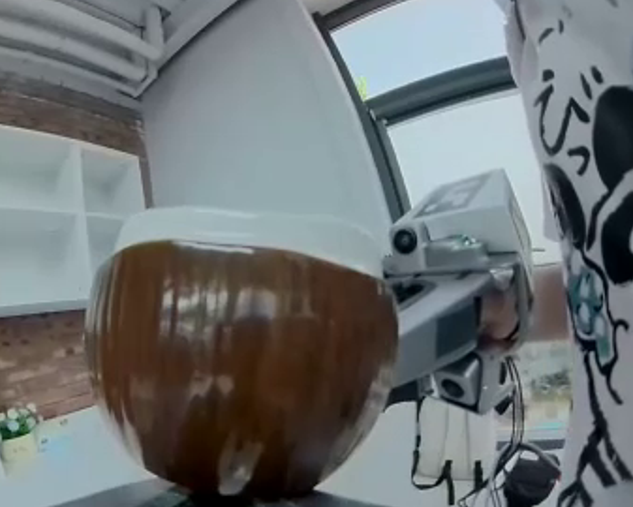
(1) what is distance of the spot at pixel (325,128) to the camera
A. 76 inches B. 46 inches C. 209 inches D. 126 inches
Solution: B.
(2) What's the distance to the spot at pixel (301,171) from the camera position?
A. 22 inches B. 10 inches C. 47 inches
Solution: C.
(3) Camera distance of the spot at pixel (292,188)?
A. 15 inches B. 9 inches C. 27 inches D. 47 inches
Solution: D.
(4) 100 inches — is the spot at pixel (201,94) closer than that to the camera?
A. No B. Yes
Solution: B.
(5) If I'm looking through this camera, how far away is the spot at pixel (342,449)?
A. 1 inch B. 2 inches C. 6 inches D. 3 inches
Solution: D.
